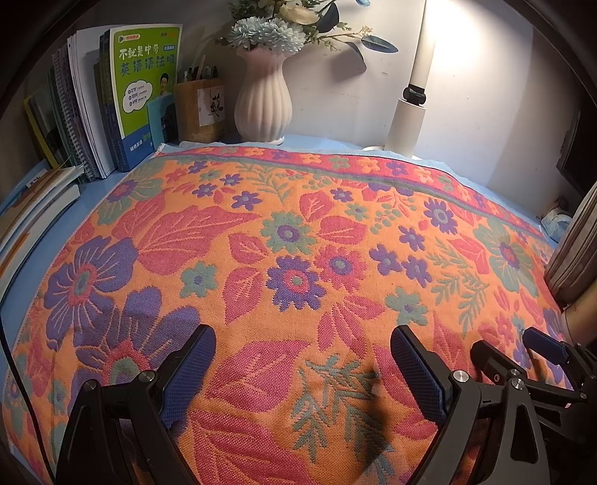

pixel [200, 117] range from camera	12.2 inches
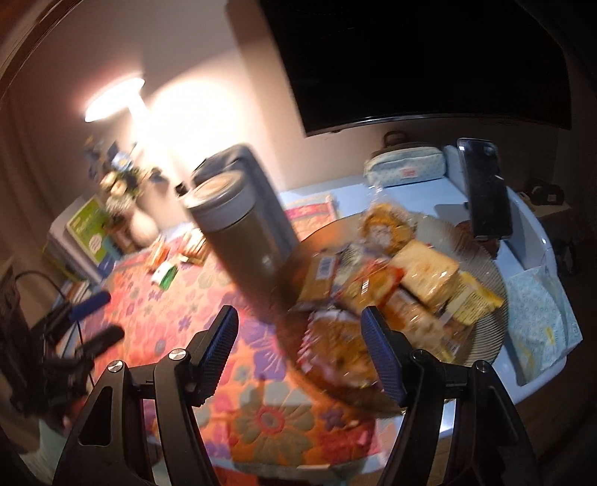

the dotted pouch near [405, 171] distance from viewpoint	18.2 inches
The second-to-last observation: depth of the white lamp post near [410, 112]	10.2 inches
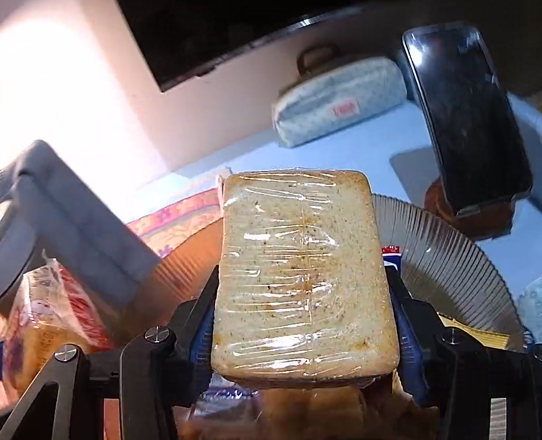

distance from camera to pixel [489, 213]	9.5 inches
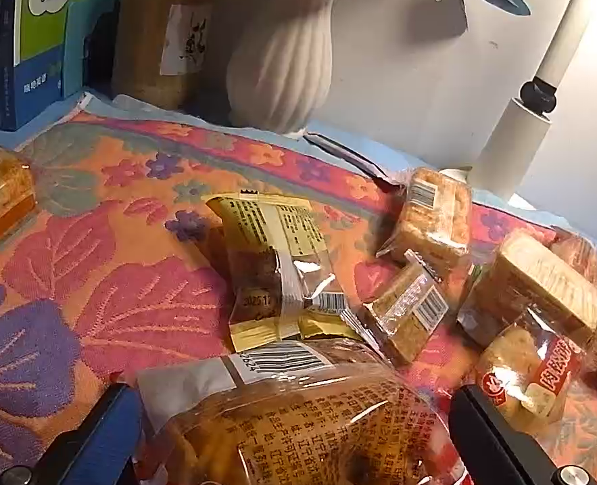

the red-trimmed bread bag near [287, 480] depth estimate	3.6 inches
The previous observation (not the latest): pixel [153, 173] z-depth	22.3 inches
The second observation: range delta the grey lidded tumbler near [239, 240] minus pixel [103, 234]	-16.6 inches
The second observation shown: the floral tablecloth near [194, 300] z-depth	15.8 inches
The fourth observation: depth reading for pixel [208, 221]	9.5 inches
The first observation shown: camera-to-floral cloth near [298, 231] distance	7.5 inches
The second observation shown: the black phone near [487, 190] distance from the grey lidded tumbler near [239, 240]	13.9 inches
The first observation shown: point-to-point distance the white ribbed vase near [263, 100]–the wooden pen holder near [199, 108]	4.7 inches
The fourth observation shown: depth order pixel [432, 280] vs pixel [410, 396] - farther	pixel [432, 280]
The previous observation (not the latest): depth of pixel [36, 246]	6.8 inches
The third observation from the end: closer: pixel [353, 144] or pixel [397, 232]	pixel [397, 232]
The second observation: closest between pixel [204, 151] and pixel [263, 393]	pixel [263, 393]
